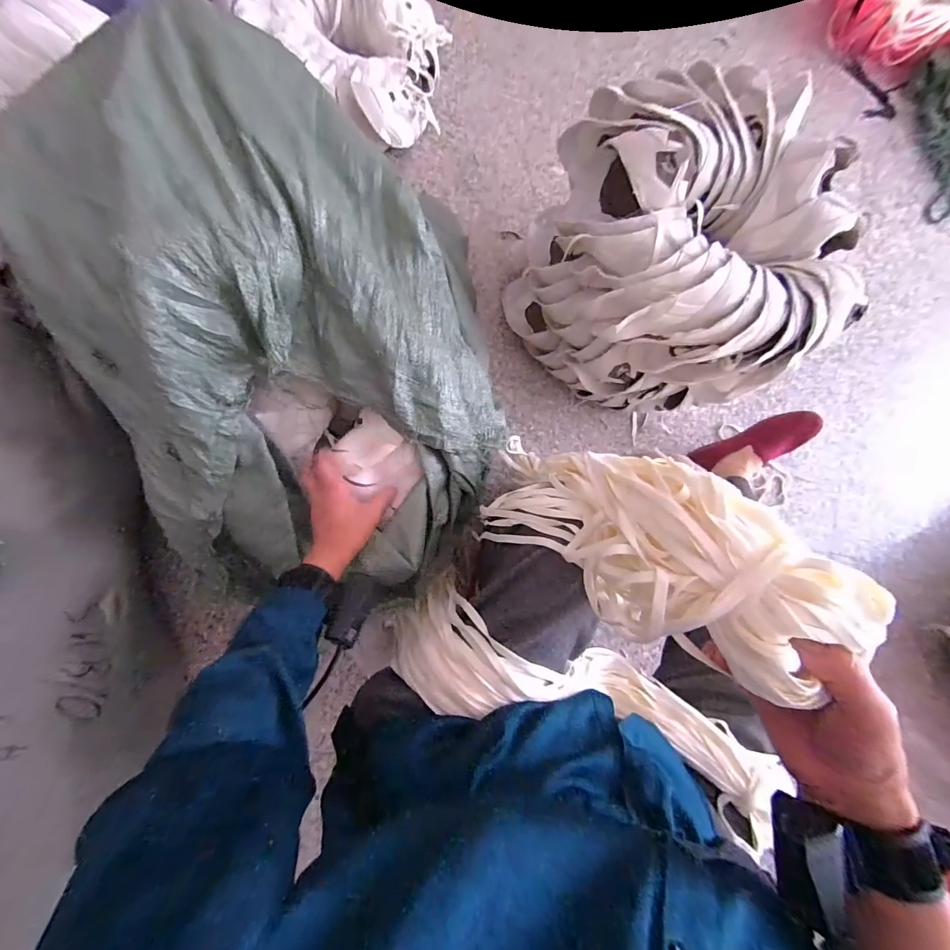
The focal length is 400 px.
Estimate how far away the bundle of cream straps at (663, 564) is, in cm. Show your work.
Opposite edges: (519, 454), (867, 661)
True span ≈ 35.8 cm
Apparent span = √((867 - 519)² + (661 - 454)²) = 405 px
Depth = focal length × true span / apparent span = 400 × 35.8 / 405 = 35.4 cm
